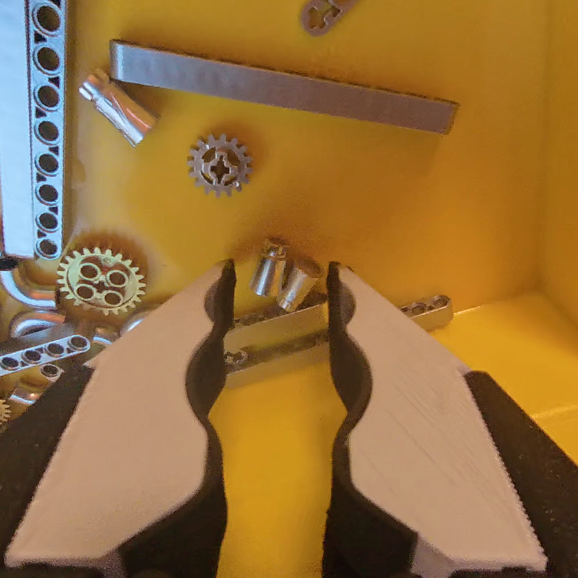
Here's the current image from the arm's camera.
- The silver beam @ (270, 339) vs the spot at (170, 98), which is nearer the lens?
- From the camera's viewpoint, the closer of the silver beam @ (270, 339) and the spot at (170, 98) is the spot at (170, 98).
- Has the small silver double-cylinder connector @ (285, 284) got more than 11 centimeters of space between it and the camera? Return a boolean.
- True
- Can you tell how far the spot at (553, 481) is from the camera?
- The distance between the lens and the spot at (553, 481) is 7.2 centimeters.
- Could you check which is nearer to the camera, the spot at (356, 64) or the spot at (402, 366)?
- For the spot at (356, 64) versus the spot at (402, 366), closer to the camera is the spot at (402, 366).
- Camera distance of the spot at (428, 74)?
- The distance between the lens and the spot at (428, 74) is 13.1 centimeters.
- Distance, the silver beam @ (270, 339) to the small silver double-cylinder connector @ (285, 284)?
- A string stretched from the silver beam @ (270, 339) to the small silver double-cylinder connector @ (285, 284) would measure 2.8 centimeters.
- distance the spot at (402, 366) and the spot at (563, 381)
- The 3D distance between the spot at (402, 366) and the spot at (563, 381) comes to 8.1 centimeters.
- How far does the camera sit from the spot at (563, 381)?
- From where the picture was taken, the spot at (563, 381) is about 14.8 centimeters away.
